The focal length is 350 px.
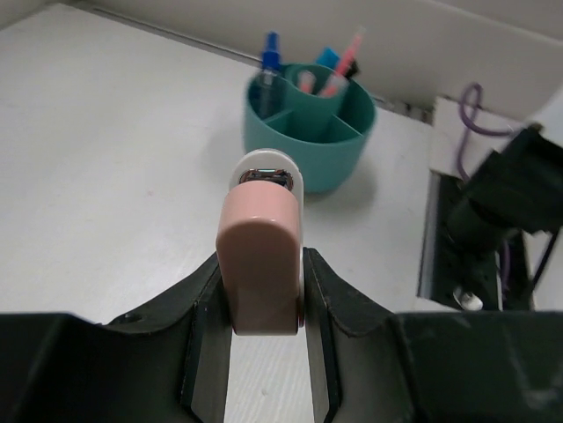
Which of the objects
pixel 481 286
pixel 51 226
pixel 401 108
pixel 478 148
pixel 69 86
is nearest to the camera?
pixel 51 226

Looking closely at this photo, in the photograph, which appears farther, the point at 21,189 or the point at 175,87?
the point at 175,87

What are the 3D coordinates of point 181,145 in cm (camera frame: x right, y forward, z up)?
(-13.1, 44.0, 9.0)

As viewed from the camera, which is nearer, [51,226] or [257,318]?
[257,318]

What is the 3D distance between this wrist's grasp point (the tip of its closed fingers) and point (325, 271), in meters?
0.04

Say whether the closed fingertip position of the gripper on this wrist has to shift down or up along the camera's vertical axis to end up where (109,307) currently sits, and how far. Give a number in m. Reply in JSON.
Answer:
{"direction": "down", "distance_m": 0.065}

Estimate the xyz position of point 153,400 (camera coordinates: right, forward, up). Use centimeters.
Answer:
(-2.4, 6.3, -3.4)

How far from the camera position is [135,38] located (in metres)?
0.57

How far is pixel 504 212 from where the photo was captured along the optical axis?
31.3cm

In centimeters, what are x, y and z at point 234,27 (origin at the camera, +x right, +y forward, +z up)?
(-8.9, 61.1, 33.7)

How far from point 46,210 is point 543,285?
0.55m

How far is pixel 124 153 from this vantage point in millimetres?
419

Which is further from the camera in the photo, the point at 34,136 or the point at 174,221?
the point at 34,136

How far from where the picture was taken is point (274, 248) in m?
0.09

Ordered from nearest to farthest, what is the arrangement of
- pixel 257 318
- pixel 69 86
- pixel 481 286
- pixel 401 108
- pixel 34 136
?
pixel 257 318 → pixel 481 286 → pixel 34 136 → pixel 69 86 → pixel 401 108

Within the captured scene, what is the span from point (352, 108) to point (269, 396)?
0.33 m

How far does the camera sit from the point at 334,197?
0.42m

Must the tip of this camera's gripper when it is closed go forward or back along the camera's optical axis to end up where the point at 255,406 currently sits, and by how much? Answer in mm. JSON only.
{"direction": "forward", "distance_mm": 127}

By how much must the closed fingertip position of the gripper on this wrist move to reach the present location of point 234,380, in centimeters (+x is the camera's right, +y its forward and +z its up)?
(-3.6, 13.7, -12.0)

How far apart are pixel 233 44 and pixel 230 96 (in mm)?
183

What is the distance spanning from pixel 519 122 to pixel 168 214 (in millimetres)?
586

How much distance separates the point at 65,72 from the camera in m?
0.49

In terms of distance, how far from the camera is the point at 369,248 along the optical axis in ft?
1.27

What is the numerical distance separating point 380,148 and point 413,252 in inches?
6.80

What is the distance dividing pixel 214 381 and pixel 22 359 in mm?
79

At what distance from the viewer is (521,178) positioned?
11.51 inches

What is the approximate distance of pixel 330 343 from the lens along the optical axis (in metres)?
0.08
